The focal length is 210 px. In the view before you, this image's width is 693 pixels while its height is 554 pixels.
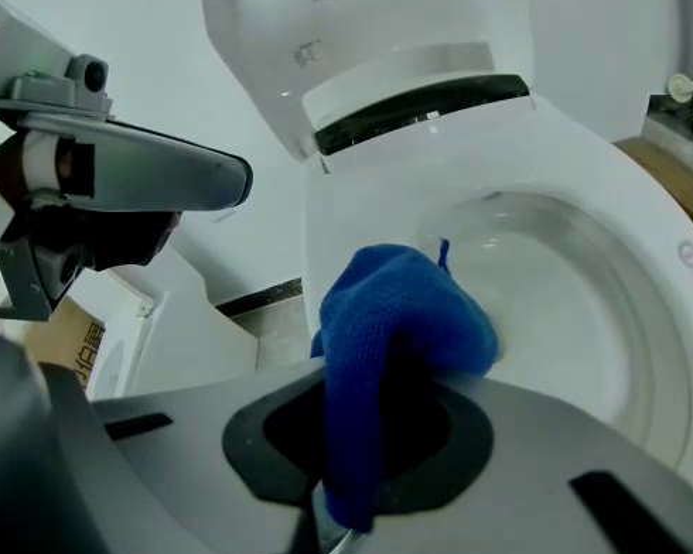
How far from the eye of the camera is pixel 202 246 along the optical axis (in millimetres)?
632

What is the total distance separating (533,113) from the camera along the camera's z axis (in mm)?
171

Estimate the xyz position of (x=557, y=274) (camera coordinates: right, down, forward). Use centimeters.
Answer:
(30.8, 0.6, 23.0)

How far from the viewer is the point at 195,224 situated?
0.563 m

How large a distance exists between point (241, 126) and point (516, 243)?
595 mm

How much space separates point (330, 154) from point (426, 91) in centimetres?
14.6

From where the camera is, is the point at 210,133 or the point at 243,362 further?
the point at 243,362

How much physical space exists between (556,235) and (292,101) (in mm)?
428

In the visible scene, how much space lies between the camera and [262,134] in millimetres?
399

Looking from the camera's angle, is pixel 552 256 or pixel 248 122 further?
pixel 248 122

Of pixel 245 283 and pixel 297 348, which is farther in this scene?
pixel 245 283

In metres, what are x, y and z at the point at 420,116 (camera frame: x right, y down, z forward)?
(0.084, -0.184, 0.195)

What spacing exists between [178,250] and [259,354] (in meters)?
0.465

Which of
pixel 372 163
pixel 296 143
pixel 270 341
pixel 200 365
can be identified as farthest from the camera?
pixel 270 341

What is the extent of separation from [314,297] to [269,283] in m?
0.675

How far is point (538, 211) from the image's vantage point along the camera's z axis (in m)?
0.224

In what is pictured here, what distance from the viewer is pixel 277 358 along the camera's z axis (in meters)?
0.721

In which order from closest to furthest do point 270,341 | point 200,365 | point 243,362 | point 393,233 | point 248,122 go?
1. point 393,233
2. point 248,122
3. point 200,365
4. point 243,362
5. point 270,341

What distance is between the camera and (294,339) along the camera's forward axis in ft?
2.425

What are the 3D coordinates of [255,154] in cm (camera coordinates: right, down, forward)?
(-21.9, -28.1, 43.2)

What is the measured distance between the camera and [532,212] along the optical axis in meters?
0.237

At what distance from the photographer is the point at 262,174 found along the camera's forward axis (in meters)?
0.472

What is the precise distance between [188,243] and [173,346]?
1.123 ft
